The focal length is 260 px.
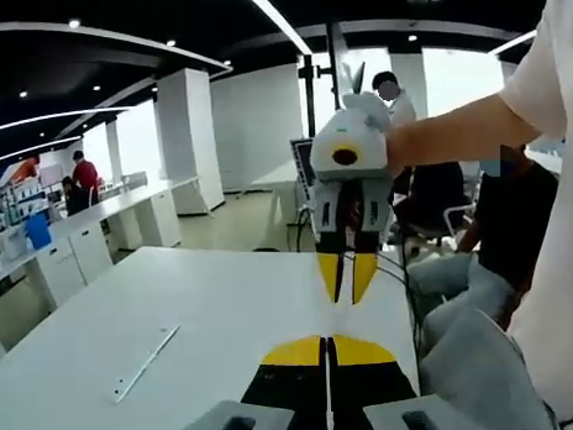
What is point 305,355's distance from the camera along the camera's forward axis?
8.8 cm

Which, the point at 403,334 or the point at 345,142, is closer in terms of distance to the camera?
the point at 345,142

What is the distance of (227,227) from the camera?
3610 mm

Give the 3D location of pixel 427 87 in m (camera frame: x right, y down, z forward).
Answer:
(2.456, -2.319, 3.754)

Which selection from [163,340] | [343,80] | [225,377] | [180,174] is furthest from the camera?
[180,174]

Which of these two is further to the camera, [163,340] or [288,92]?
[288,92]

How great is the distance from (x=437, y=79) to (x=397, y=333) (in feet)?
15.812

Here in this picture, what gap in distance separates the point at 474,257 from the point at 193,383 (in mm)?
1125

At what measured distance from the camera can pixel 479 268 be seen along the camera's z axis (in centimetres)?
83.4

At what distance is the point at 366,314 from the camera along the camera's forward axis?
575 millimetres

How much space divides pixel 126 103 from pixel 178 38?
2.998 meters

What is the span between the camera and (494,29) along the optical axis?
7.188ft

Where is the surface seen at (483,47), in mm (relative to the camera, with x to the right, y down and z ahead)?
(3478, -3144, 2997)

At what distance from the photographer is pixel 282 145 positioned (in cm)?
478.7

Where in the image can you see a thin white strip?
(145,362)

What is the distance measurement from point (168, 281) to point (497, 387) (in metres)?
0.957

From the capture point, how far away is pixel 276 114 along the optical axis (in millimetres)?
4648

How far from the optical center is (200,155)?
4.328 m
